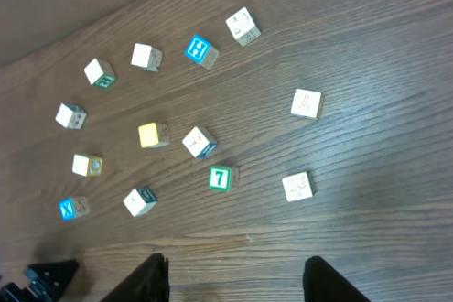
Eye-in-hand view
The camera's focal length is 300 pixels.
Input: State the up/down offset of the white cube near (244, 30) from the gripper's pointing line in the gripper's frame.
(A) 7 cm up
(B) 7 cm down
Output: (A) 7 cm up
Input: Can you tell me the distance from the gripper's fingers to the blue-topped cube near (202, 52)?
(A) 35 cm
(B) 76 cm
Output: (A) 35 cm
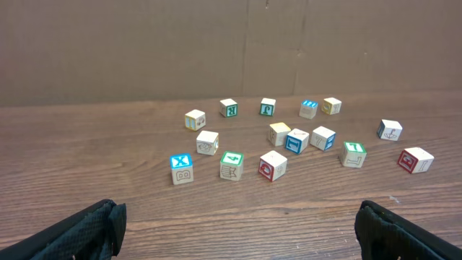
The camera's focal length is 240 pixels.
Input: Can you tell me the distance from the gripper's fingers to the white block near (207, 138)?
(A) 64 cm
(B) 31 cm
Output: (B) 31 cm
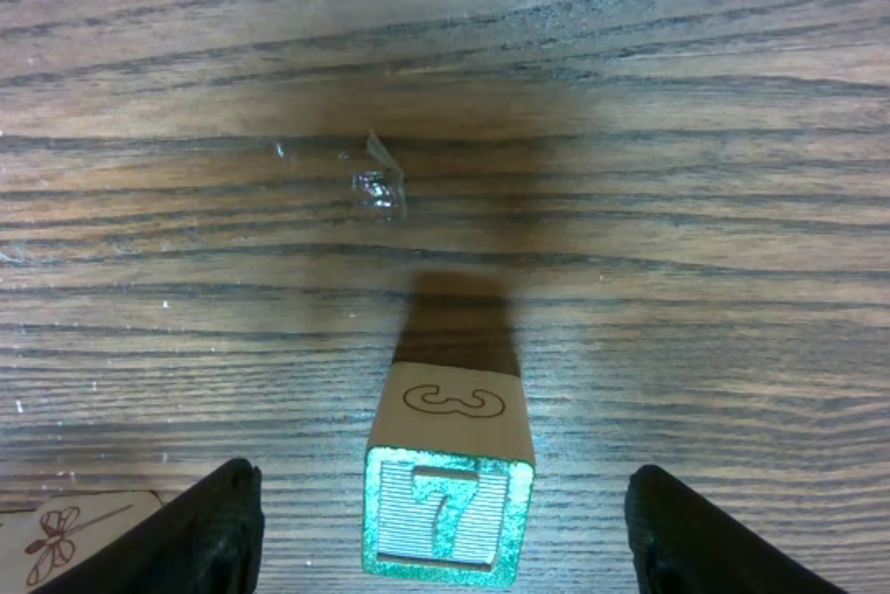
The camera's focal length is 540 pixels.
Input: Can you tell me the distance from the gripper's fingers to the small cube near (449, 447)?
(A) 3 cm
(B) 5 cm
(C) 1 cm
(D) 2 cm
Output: (C) 1 cm
